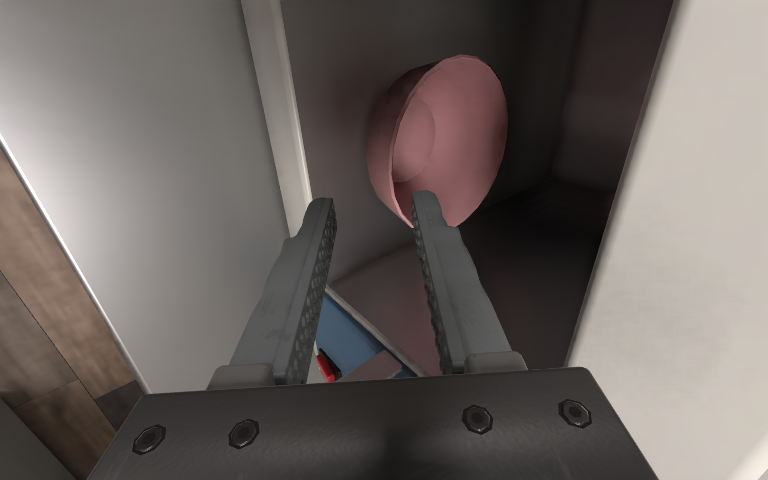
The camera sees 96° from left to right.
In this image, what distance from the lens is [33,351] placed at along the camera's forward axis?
951 mm

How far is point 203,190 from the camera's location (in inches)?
9.93

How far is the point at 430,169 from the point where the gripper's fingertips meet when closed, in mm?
146

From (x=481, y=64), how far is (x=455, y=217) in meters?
0.11

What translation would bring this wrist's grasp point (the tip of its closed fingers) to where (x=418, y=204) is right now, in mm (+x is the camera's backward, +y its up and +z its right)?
(18, 1, 20)

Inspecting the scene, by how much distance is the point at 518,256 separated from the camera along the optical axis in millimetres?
303

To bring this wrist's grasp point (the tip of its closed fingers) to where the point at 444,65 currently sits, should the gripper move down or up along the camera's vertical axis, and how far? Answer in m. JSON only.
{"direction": "up", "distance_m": 0.099}

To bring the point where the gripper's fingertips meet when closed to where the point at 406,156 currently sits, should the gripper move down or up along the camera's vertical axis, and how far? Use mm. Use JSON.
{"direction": "up", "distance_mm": 53}

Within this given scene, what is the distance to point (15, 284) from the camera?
87.7 cm

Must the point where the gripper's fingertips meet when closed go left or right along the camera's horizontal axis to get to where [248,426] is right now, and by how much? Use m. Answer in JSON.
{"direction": "left", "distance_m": 0.017}

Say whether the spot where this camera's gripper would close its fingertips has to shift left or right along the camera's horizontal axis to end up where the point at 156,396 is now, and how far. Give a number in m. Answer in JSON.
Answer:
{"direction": "left", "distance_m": 0.036}

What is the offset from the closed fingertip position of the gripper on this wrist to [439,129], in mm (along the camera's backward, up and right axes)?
(-123, 78, 51)

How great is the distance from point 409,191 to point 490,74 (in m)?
0.10

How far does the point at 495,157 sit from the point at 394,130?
0.378 ft

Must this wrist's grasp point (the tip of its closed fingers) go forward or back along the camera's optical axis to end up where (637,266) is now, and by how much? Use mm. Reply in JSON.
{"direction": "back", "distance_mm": 78}

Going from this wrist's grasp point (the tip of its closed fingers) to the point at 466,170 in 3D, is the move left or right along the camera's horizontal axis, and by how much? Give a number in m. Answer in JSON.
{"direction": "right", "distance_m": 0.075}

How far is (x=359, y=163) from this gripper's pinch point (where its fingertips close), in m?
0.10

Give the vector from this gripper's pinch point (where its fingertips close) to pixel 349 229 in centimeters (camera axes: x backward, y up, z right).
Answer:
(-10.8, -0.6, -2.2)

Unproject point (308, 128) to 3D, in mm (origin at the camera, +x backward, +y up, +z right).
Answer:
(-224, 72, -49)

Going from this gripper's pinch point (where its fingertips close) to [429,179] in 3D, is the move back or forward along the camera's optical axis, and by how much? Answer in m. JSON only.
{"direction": "forward", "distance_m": 0.129}
